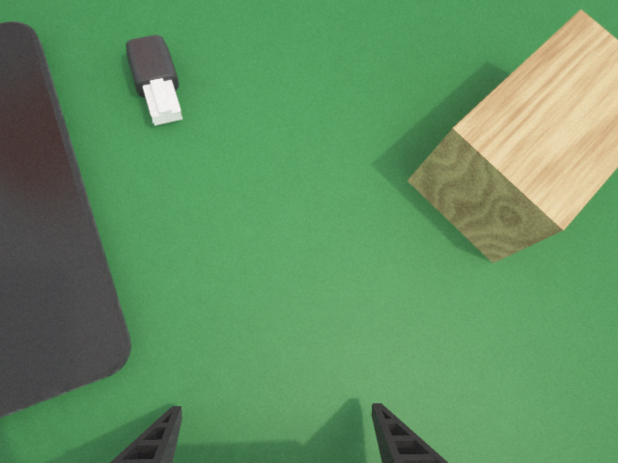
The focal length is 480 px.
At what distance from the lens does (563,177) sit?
166 mm

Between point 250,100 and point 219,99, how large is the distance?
0.043 feet

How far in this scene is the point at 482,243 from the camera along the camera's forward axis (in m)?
0.197

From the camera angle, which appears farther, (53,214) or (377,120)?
(377,120)

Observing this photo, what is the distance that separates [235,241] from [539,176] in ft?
0.364

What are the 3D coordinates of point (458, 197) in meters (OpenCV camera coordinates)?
(0.058, -0.013, 0.188)

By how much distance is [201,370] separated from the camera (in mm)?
169

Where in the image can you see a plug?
(154, 76)

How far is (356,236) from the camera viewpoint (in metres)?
0.195

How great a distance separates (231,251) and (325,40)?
11.1cm

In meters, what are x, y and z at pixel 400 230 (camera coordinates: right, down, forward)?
(0.038, -0.001, 0.199)

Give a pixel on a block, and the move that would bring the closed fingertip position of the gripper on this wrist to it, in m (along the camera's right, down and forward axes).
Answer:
[544, 140], offset (0.093, -0.092, 0.008)

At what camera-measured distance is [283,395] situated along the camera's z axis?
17.1cm

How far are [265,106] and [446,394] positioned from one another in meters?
0.137

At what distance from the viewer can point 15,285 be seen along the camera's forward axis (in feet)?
0.524

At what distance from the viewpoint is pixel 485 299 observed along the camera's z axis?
195 millimetres

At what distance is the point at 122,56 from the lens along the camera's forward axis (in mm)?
203

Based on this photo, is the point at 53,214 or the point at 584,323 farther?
the point at 584,323
